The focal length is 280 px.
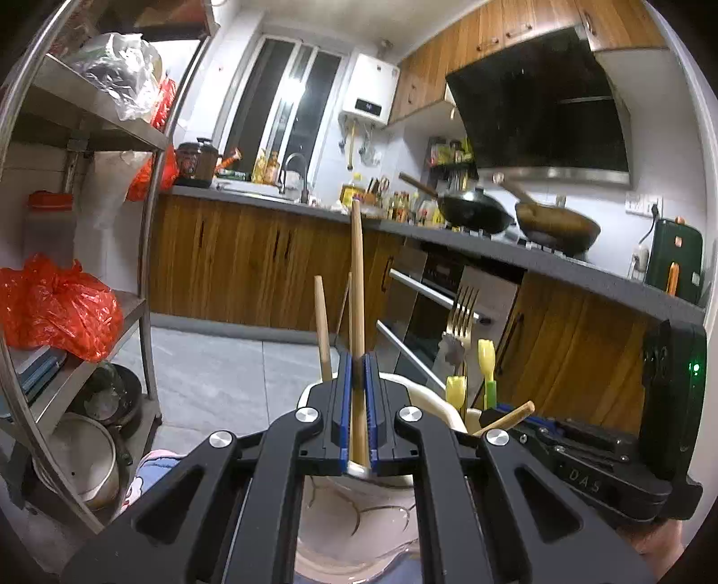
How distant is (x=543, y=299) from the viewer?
478 mm

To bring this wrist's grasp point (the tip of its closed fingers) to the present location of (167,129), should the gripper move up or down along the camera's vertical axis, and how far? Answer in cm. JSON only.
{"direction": "up", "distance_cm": 45.7}

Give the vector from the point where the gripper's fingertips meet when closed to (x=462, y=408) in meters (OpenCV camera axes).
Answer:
(0.083, 0.053, 0.059)

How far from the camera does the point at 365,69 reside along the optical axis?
153.0 cm

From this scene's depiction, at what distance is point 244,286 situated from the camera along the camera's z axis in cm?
138.5

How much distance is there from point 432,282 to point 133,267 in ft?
4.730

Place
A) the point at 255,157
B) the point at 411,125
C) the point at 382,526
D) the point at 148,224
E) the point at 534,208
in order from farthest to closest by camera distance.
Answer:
the point at 255,157 > the point at 411,125 > the point at 534,208 > the point at 148,224 > the point at 382,526

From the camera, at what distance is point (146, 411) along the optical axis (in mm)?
622

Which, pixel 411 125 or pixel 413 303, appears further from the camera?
pixel 411 125

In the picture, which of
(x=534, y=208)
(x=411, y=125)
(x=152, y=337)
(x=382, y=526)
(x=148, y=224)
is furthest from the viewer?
(x=411, y=125)

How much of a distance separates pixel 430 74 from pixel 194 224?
63.24 inches

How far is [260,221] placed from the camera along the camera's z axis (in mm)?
1313

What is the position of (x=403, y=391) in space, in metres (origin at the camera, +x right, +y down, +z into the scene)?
(0.017, 0.035, 0.094)

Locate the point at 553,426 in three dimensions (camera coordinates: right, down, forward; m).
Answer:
(0.141, 0.094, 0.143)

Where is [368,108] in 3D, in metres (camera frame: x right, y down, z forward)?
(0.090, -1.327, 1.639)

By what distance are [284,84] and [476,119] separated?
1.503 meters

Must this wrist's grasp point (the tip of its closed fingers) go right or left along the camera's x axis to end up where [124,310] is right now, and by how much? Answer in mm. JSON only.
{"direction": "left", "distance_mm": 553}

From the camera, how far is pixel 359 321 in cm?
14.2

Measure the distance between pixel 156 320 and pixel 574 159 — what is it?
2185mm

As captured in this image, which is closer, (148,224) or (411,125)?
(148,224)

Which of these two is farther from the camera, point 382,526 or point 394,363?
point 394,363

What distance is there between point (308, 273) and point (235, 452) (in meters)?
1.443

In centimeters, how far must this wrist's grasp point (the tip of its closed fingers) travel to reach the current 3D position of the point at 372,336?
109.2

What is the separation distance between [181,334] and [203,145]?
1.057m

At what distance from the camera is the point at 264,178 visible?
176.3 cm

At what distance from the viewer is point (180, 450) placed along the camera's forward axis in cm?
64.4

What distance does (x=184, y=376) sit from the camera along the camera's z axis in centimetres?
100.4
